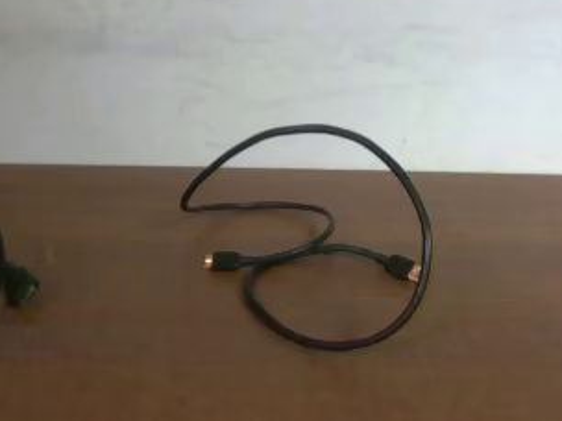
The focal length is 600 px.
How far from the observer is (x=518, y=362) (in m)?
0.37

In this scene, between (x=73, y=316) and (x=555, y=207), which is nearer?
(x=73, y=316)

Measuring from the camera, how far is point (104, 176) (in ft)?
1.96

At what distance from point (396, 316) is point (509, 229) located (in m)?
0.17

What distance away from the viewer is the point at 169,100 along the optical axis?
59.7 centimetres

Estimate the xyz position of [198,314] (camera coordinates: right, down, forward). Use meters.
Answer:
(-0.055, 0.071, 0.404)

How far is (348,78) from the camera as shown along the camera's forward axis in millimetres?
588

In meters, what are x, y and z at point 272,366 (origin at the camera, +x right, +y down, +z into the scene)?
(-0.005, 0.095, 0.358)

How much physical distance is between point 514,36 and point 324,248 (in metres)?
0.28

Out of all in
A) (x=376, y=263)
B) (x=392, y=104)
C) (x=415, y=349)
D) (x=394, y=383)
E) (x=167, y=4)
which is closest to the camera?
(x=394, y=383)

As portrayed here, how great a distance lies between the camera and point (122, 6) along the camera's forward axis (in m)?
0.56

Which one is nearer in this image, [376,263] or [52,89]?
[376,263]

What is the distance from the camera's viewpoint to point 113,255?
0.47 metres

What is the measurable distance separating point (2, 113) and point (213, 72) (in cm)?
21.3

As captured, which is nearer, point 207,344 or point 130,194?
point 207,344

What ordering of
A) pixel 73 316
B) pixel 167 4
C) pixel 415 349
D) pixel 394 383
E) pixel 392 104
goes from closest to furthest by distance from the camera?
pixel 394 383 → pixel 415 349 → pixel 73 316 → pixel 167 4 → pixel 392 104

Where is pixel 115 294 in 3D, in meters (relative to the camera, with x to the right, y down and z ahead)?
(-0.116, 0.060, 0.422)

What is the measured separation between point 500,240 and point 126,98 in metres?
0.37

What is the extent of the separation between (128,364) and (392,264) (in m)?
0.21

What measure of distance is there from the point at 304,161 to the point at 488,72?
20.0cm

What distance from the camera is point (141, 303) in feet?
1.36

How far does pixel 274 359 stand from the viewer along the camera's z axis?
14.38 inches

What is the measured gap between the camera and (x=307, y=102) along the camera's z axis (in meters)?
0.60
